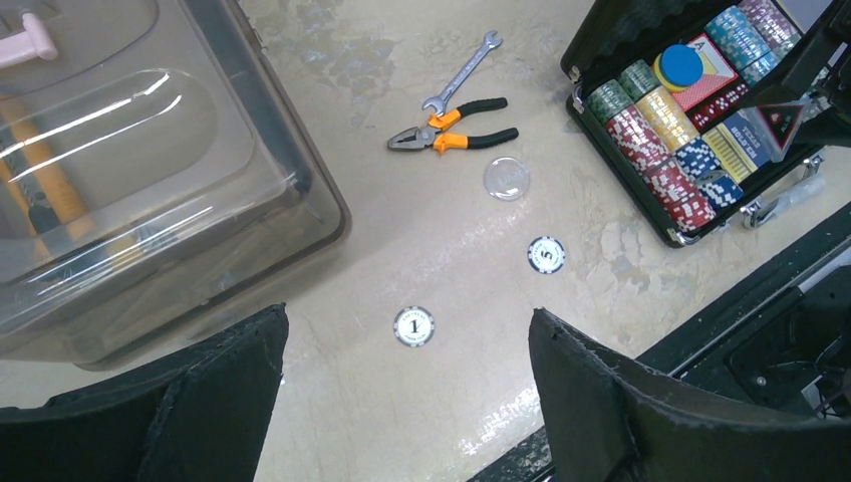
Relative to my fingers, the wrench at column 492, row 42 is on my right.
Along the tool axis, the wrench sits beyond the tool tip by seventeen inches.
